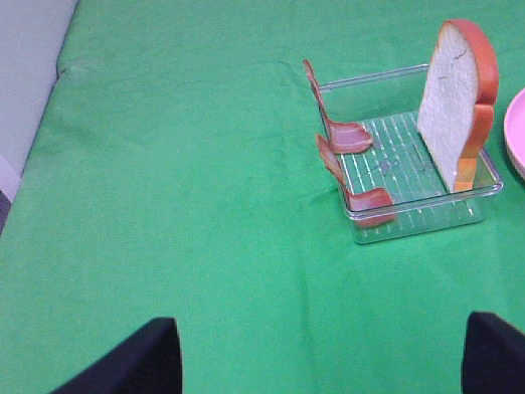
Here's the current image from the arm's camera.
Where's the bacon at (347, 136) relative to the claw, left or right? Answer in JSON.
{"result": "right"}
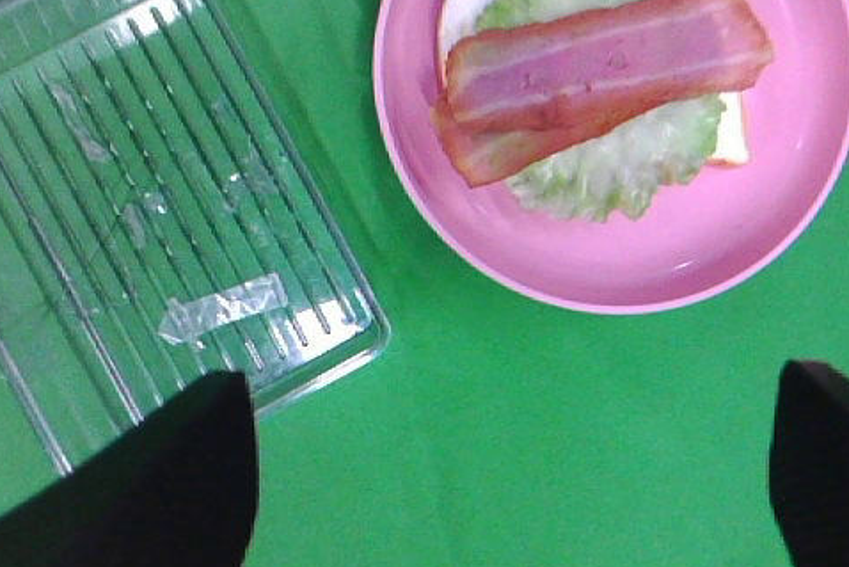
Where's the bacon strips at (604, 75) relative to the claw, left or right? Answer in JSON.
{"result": "right"}
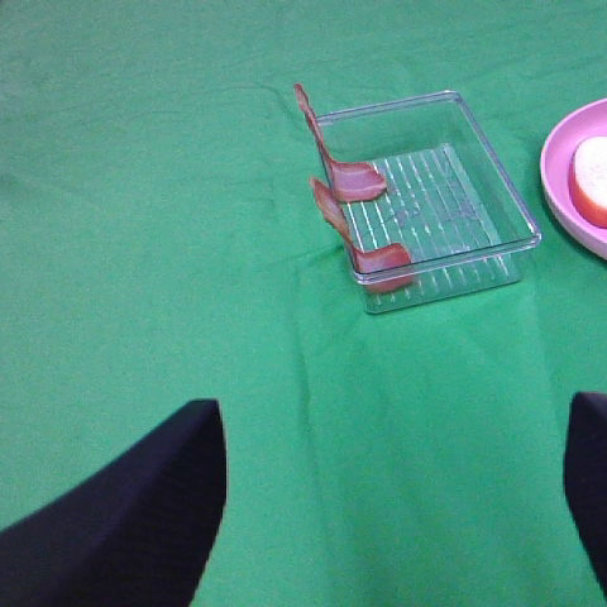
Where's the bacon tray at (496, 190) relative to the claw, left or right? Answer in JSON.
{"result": "right"}
